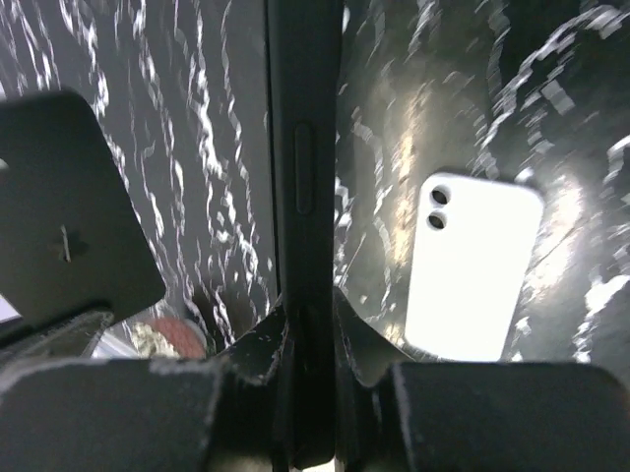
What is the distance between the camera and the spot at <375, 126>, in cm? Format: JSON
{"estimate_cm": 25.9}
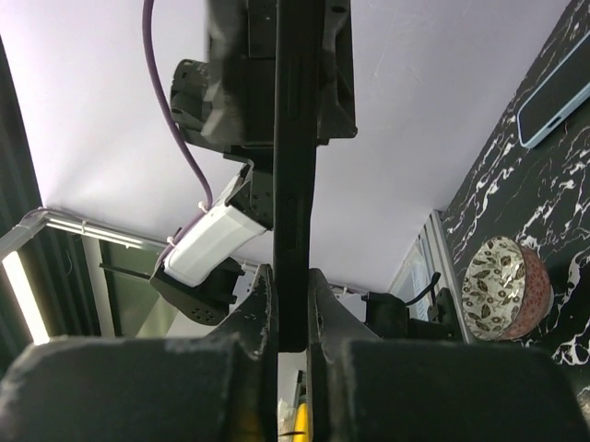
What is the distance between the camera and the spot at <183, 231>, in cm? Format: JSON
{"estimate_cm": 47.0}
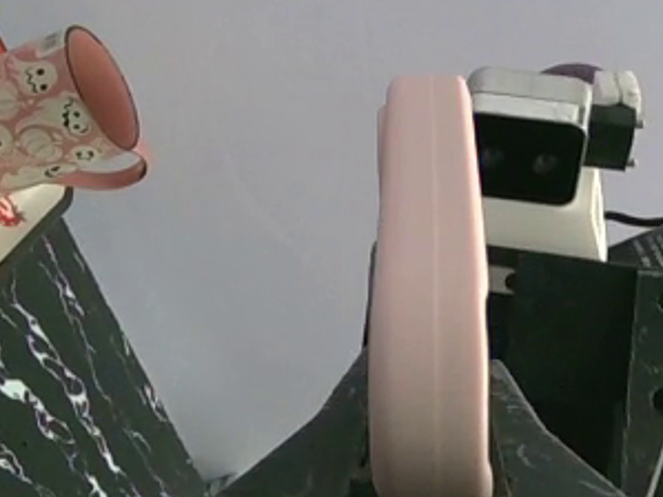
What is the distance between the camera and the spot at <570, 409>, in cm? Format: JSON
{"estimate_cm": 26.9}
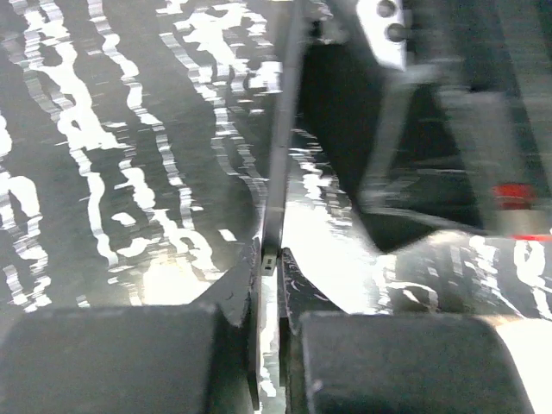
What is the distance between the camera and the spot at <409, 329>, in cm? Format: JSON
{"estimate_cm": 3.3}
